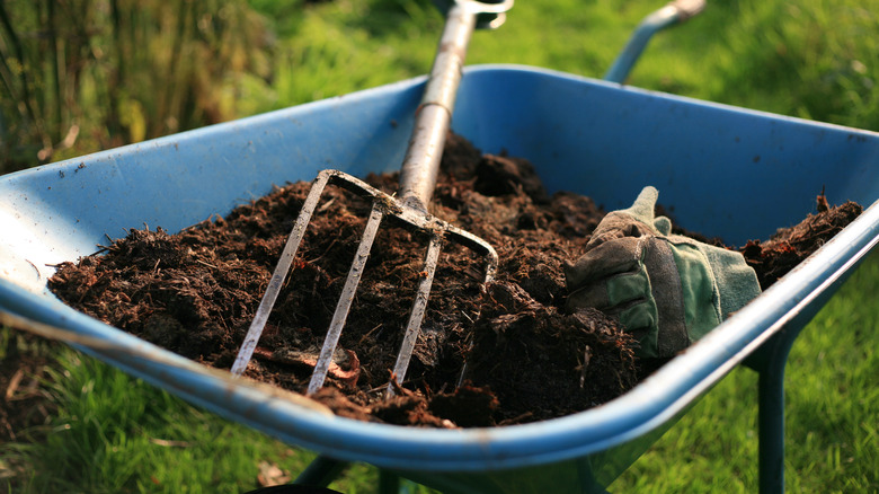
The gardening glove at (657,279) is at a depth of 35.3 inches.
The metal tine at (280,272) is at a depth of 33.9 inches.
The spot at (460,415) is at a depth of 30.2 inches.
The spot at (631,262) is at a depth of 34.8 inches.
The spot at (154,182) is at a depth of 39.0 inches.
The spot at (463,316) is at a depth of 35.9 inches.
